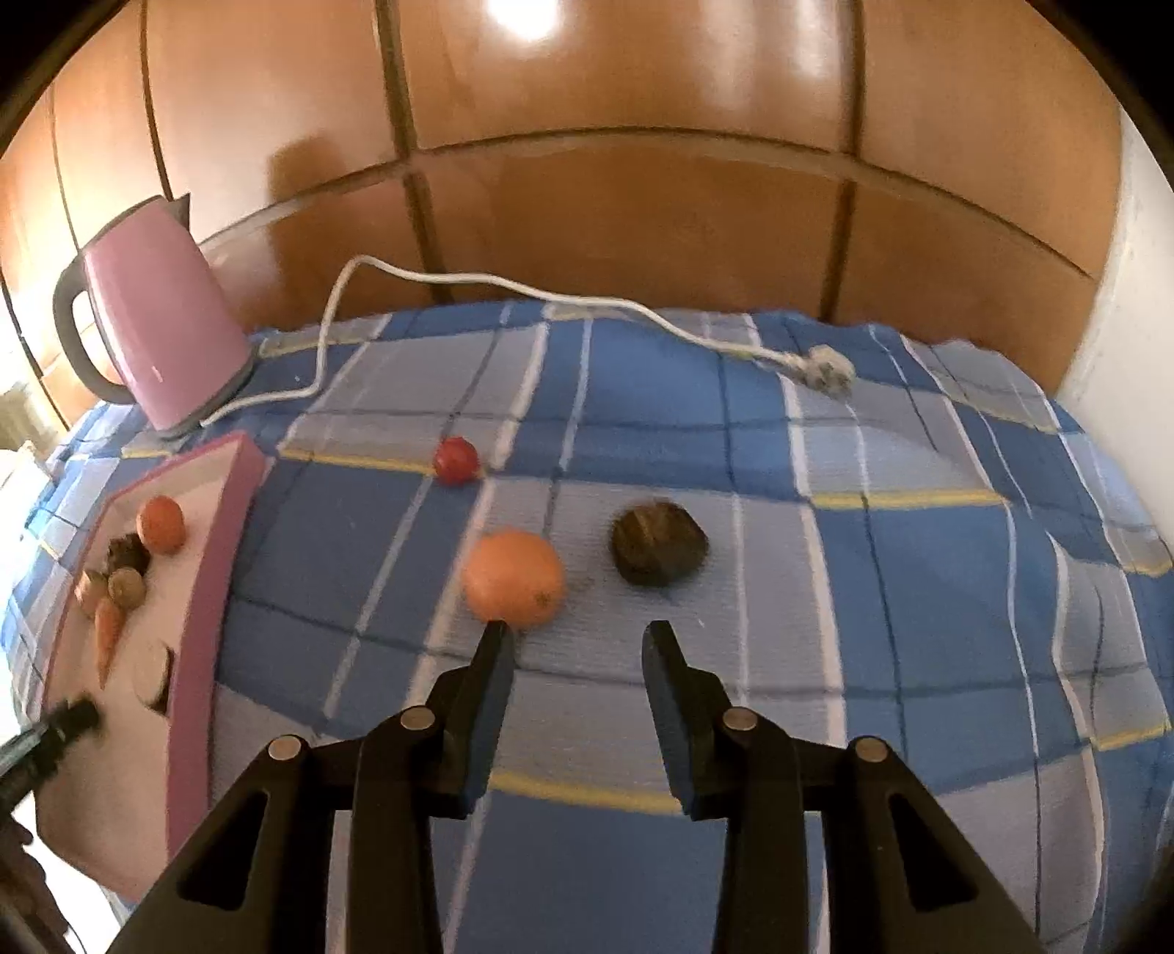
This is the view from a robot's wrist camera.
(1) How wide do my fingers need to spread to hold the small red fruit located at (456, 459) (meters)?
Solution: 0.026
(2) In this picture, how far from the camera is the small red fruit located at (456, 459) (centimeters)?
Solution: 23.5
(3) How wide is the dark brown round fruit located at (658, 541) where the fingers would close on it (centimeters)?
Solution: 4.1
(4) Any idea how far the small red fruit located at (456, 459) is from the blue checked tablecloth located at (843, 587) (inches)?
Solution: 8.2
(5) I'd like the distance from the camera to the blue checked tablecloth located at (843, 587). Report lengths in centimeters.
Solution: 18.5
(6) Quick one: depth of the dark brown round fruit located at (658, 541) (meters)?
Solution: 0.187
